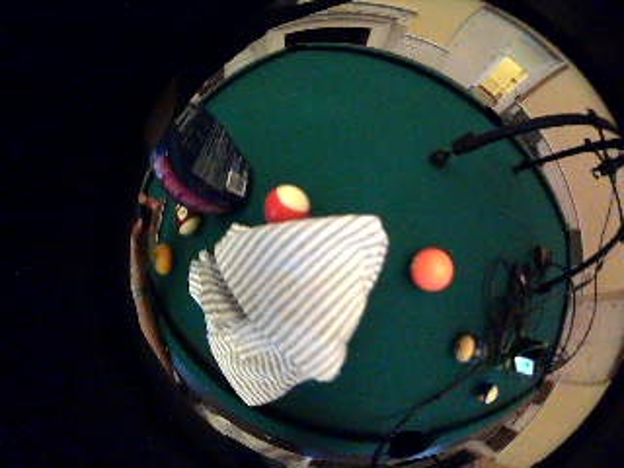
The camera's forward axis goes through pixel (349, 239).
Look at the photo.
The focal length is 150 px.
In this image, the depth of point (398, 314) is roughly 19 centimeters.
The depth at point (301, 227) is 14 centimeters.
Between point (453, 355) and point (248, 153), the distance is 54 centimeters.
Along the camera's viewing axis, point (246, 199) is 19 centimeters out.
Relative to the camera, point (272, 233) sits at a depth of 14 centimeters.
